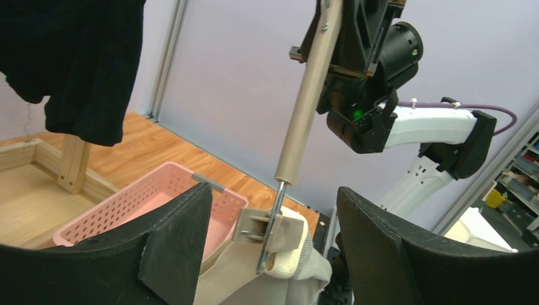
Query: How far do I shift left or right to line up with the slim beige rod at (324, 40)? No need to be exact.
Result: 3 cm right
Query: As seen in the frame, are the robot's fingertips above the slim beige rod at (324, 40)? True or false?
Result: False
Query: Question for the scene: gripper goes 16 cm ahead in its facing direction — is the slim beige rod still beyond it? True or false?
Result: False
